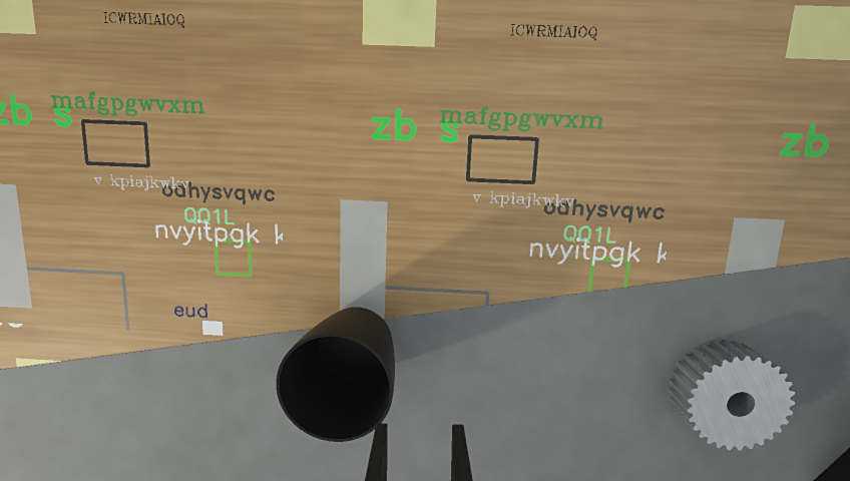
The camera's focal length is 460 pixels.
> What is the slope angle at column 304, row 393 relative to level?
around 84°
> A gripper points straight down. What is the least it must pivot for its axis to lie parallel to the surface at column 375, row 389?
around 8°
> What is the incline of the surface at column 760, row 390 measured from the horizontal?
around 0°
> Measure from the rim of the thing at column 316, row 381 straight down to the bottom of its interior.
around 4.2 cm
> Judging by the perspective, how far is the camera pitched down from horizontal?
around 78°
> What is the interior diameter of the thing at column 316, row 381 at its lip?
around 4.7 cm
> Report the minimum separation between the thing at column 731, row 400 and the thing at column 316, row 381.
around 14.0 cm
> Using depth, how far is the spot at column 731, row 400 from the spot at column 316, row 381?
around 20.7 cm
